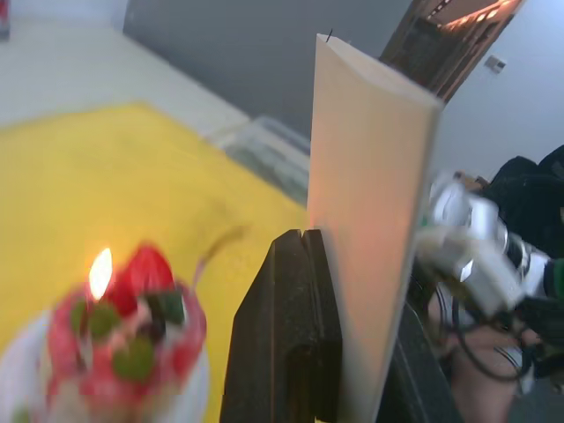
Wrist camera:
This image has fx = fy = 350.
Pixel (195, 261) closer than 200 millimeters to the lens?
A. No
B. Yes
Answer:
A
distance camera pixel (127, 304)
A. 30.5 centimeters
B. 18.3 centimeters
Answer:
B
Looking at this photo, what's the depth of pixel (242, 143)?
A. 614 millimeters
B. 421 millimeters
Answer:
A
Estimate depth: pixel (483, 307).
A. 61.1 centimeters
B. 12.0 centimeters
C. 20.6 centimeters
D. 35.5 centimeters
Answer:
C
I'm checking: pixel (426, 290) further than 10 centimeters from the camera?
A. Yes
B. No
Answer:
A
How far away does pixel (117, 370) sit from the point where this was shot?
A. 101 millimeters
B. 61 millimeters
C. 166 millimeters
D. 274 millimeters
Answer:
C
